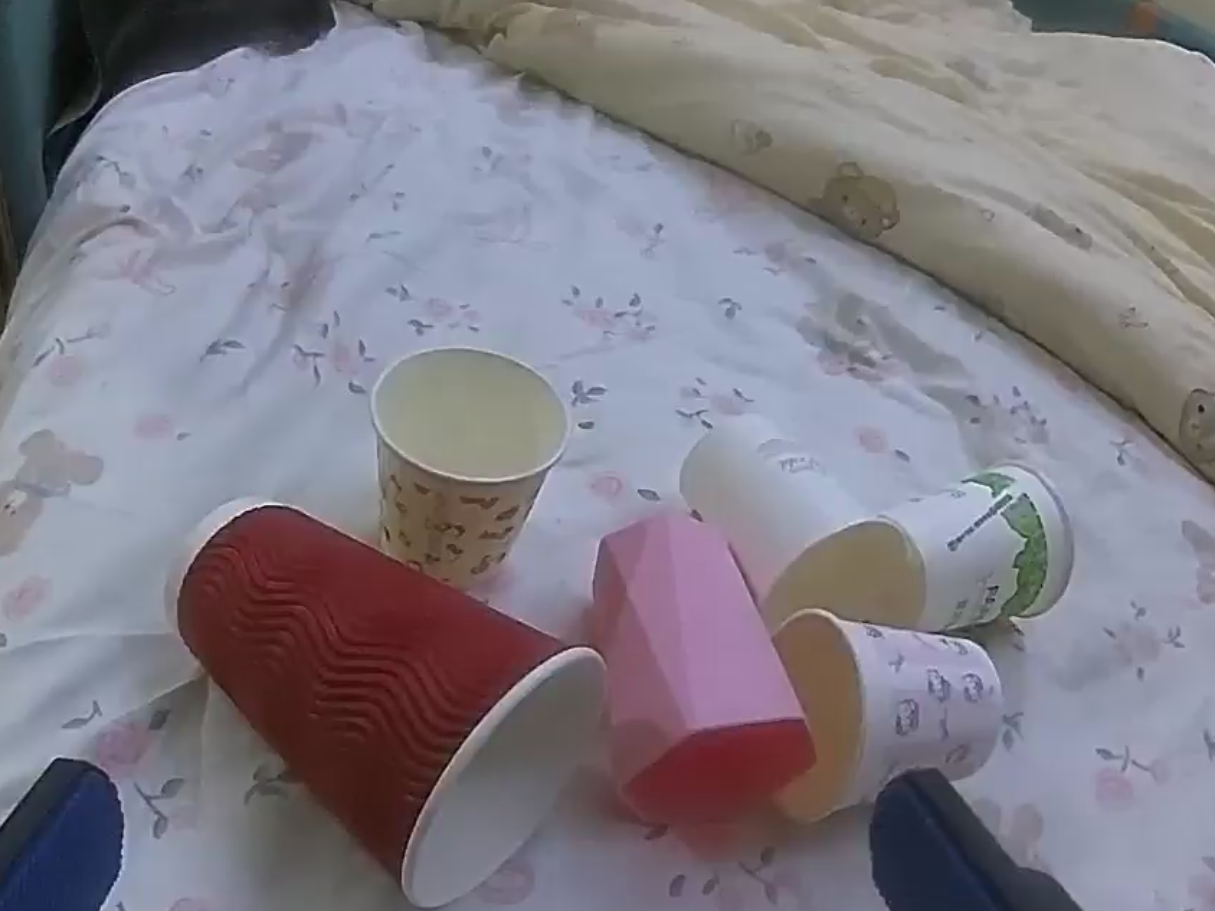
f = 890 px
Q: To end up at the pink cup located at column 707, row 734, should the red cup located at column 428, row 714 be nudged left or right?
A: Right.
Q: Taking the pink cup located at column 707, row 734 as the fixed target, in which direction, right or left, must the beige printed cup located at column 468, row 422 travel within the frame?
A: Right.
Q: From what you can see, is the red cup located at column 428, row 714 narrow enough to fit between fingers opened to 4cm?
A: Nope.
